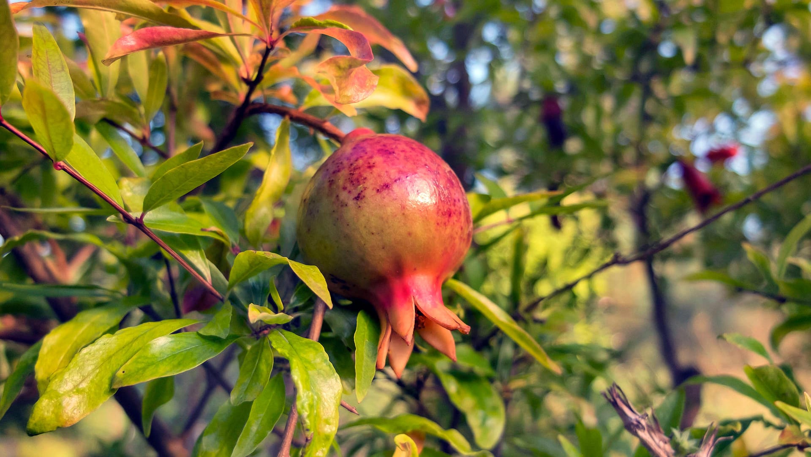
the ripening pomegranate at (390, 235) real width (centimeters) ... 7
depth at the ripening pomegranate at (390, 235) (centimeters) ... 24
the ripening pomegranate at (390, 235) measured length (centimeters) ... 10
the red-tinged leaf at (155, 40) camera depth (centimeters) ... 26
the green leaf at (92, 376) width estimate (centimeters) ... 2
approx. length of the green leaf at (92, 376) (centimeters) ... 7
